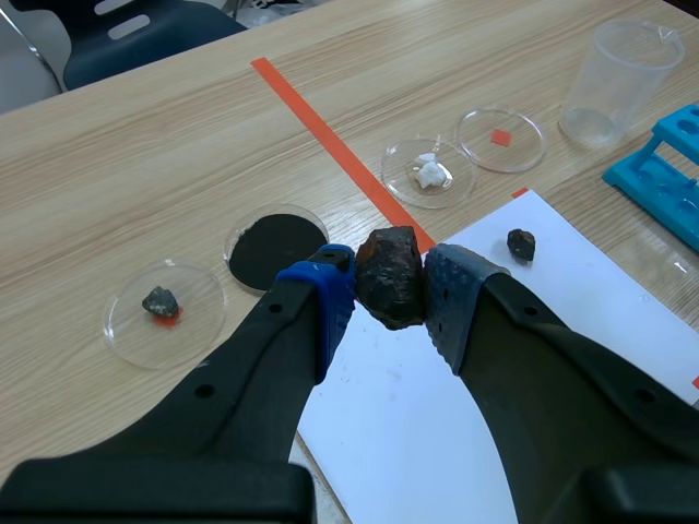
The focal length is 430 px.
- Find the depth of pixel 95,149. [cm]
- 43.0cm
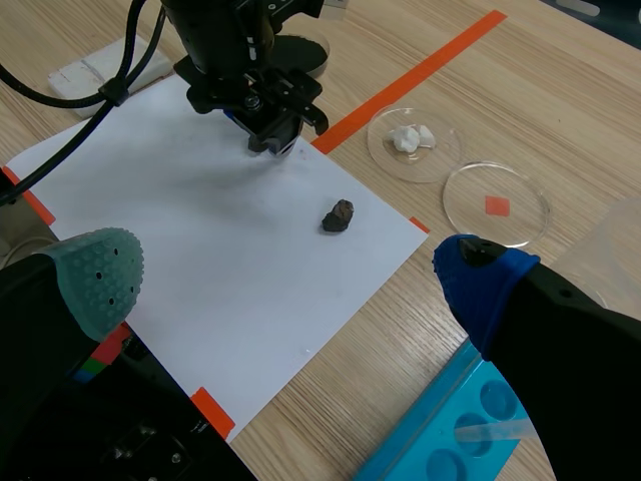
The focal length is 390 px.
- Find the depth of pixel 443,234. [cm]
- 32.5cm
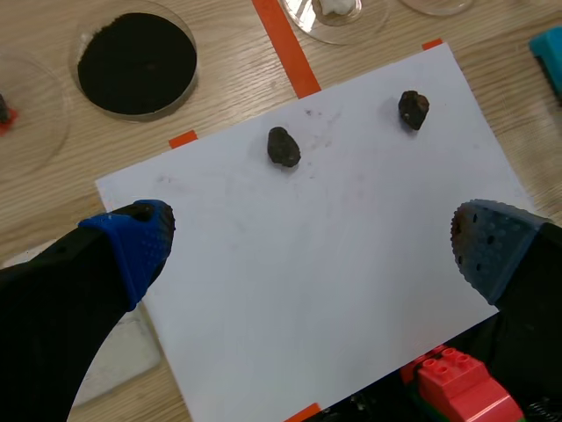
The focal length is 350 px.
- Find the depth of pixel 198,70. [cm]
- 25.8cm
